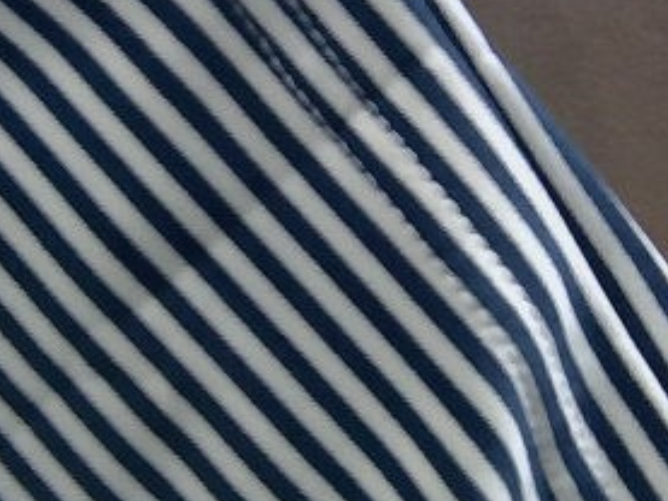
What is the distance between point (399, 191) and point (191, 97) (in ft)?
0.10

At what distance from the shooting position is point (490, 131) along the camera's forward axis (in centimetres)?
15.2

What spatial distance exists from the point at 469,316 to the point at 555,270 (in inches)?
0.54

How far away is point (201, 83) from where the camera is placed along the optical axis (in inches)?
5.98

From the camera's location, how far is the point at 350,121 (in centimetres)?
15.3

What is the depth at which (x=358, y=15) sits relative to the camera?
152mm

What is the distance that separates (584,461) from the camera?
5.89 inches

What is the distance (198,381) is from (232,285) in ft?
0.04

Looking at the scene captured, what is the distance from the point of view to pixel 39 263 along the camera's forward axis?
0.15 metres

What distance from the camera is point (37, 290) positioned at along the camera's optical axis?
15.2 cm

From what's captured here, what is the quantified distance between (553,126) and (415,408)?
0.04 m

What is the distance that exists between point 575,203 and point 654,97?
0.069 ft

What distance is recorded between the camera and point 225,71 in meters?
0.15

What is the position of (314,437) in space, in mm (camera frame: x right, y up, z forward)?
(-3, -25, 150)

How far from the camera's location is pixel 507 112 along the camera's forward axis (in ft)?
0.51

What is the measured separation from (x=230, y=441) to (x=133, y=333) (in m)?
0.02

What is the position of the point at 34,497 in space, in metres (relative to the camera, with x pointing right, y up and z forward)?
(-0.041, -0.034, 0.151)

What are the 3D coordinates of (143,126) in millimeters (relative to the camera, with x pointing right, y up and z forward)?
(-26, 17, 151)
